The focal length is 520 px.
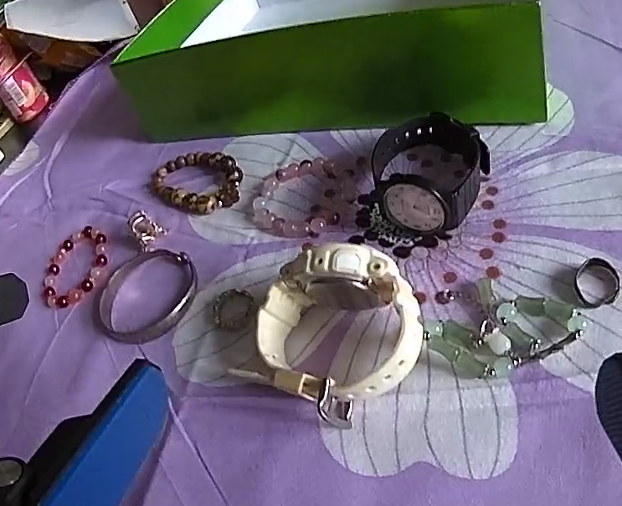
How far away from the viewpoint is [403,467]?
173 millimetres

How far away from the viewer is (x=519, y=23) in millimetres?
209

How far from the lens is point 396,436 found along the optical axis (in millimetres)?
182

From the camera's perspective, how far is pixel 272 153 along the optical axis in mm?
312

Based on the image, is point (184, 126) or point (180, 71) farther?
point (184, 126)

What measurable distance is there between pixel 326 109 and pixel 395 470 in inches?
8.00

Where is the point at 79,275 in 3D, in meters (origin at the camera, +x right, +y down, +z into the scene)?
(-0.149, 0.016, 0.306)

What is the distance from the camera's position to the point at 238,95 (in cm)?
30.5

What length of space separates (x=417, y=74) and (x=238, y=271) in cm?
13.8

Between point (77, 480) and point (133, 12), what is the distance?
557 mm

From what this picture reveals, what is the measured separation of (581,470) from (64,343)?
0.874ft

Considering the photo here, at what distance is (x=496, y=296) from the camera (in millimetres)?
200

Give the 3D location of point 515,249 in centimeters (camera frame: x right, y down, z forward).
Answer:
(8.9, -0.1, 21.3)

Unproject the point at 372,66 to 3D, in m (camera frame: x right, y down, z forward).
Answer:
(0.031, -0.098, 0.258)

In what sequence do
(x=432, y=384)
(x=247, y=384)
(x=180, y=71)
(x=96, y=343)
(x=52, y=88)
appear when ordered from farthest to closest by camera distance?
(x=52, y=88), (x=180, y=71), (x=96, y=343), (x=247, y=384), (x=432, y=384)

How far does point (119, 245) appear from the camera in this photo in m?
0.310

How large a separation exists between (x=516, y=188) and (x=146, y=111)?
0.831ft

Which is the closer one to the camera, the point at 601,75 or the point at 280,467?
the point at 280,467

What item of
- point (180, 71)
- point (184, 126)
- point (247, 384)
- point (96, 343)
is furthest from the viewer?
point (184, 126)

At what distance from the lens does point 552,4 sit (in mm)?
327

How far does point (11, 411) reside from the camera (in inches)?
10.07

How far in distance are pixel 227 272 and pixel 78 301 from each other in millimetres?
105

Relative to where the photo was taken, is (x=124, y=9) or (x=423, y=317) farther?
(x=124, y=9)
